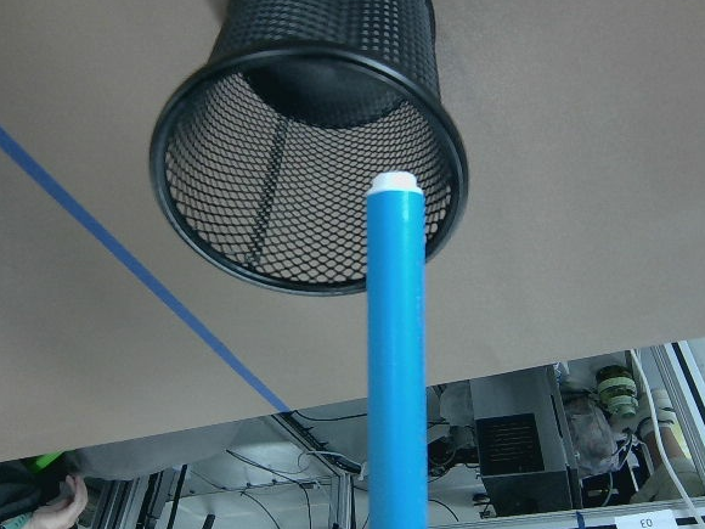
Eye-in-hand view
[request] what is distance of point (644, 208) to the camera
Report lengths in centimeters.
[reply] 28.4 centimetres, roughly.
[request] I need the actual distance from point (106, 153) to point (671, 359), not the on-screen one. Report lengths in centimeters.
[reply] That's roughly 99.3 centimetres.
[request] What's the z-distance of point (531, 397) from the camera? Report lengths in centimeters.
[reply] I'd say 148.5 centimetres.
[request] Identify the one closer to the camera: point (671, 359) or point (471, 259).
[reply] Point (471, 259) is closer to the camera.
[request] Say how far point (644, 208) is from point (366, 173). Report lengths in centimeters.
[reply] Approximately 15.2 centimetres.
